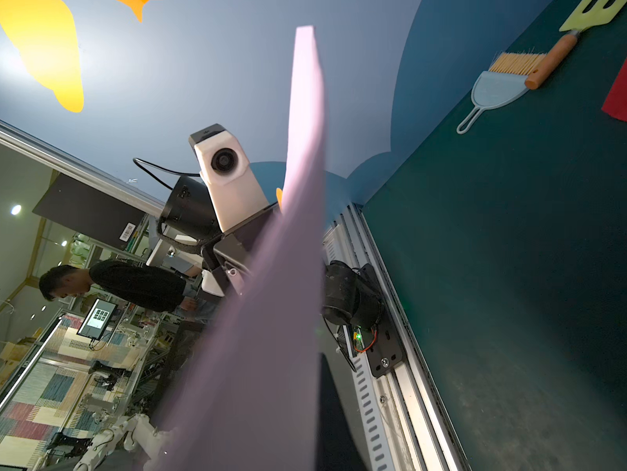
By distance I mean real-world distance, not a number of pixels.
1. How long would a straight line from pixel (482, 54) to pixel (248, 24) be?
approx 0.47 m
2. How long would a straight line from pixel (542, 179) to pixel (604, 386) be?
approx 0.24 m
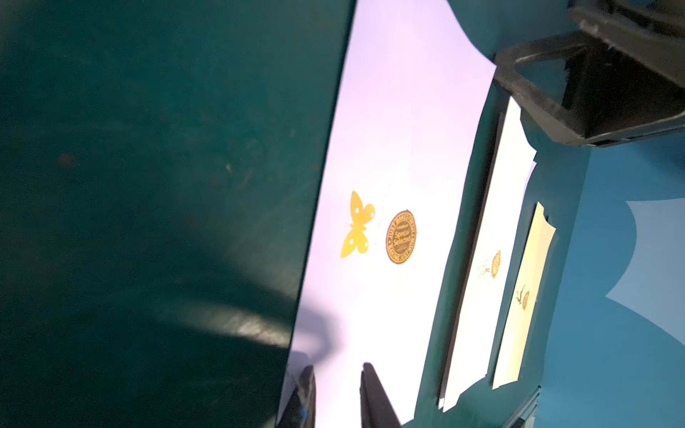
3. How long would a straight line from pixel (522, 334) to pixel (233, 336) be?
approx 0.41 m
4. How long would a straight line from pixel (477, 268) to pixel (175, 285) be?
approx 0.19 m
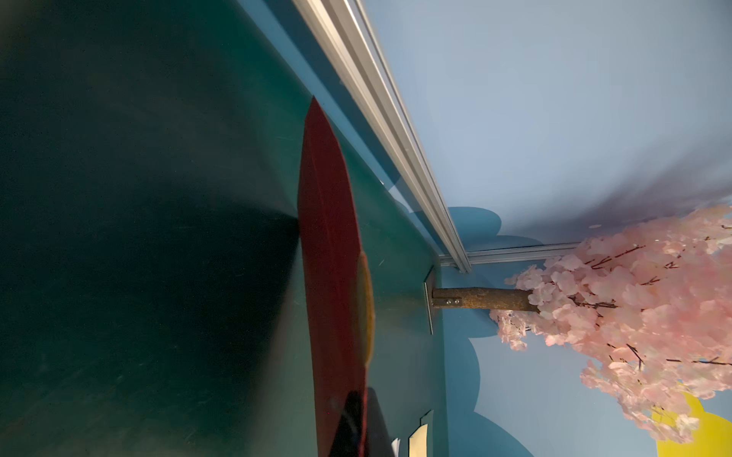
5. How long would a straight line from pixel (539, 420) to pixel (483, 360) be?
approx 0.20 m
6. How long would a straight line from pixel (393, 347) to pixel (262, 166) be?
approx 0.33 m
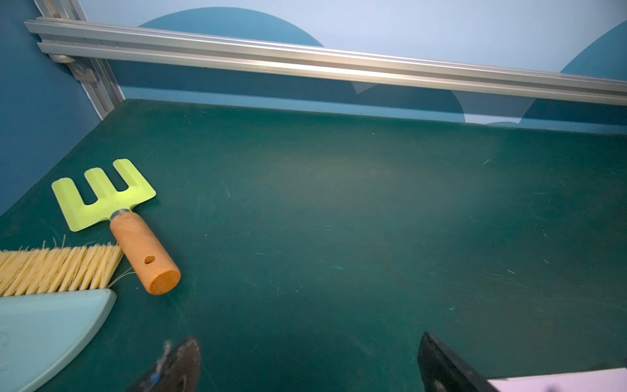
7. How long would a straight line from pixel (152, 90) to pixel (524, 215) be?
approx 0.55 m
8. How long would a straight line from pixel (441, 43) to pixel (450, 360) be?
approx 0.44 m
